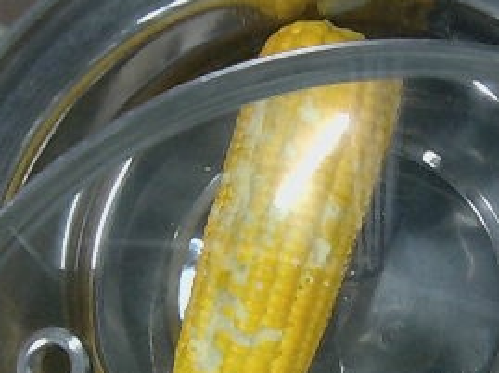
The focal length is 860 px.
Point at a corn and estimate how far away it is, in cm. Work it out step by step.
Position in the image: (305, 162)
Edge pixels: (195, 280), (328, 321)
Size in the image = √((328 − 195)² + (321 − 280)²) = 139 px
Actual size ≈ 4.6 cm
Depth = focal length × actual size ÷ size in the image = 860 × 4.6 ÷ 139 = 28.5 cm
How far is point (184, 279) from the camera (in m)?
0.28
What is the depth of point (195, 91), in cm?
18.2
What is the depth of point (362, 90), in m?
0.26
